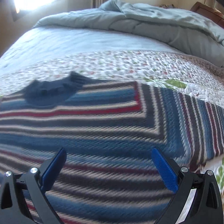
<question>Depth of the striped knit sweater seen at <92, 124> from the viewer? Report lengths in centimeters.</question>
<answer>Looks like 17.3 cm.</answer>
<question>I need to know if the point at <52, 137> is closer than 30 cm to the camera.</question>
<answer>Yes</answer>
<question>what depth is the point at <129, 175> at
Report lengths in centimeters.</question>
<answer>About 12.9 cm from the camera.</answer>
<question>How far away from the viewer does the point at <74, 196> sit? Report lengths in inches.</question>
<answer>4.3 in or so.</answer>
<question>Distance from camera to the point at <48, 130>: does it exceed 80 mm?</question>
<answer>Yes</answer>
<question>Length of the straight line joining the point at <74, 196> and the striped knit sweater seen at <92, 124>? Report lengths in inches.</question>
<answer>Estimated: 4.8 in.</answer>
